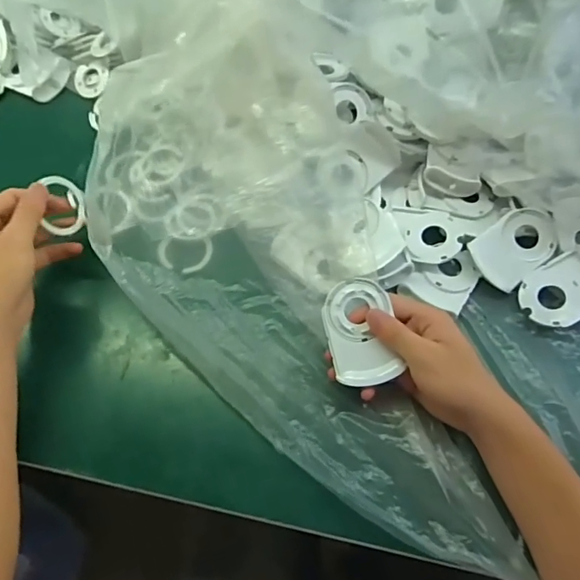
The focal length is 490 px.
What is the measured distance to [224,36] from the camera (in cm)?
43.3

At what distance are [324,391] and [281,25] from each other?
13.36 inches

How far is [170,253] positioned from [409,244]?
231 millimetres

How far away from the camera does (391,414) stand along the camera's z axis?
1.338 feet

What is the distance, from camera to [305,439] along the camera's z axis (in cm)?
40.2

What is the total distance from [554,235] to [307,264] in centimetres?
23.6

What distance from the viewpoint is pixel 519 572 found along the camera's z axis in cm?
35.9

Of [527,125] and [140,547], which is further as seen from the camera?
[140,547]

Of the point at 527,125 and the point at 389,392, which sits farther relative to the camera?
the point at 527,125

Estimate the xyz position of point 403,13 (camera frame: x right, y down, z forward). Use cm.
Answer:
(11.4, -27.9, 49.6)

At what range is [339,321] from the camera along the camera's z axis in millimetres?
396

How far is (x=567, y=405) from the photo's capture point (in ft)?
1.338

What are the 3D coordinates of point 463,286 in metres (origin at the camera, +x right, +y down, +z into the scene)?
(0.164, -0.004, 0.467)

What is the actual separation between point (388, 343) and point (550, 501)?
0.151 m

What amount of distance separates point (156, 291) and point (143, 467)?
14.4cm

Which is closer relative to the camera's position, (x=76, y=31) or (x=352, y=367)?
(x=352, y=367)

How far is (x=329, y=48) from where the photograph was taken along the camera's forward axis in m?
0.500

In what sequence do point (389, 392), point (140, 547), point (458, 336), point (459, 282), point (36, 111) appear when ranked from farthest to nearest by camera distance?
1. point (140, 547)
2. point (36, 111)
3. point (459, 282)
4. point (389, 392)
5. point (458, 336)

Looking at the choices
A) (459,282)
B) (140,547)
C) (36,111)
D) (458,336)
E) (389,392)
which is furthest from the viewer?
(140,547)

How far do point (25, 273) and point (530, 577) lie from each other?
1.453ft

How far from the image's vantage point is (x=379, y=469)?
398mm

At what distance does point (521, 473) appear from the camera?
346 millimetres

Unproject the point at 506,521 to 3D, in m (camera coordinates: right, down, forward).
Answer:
(0.164, 0.175, 0.373)
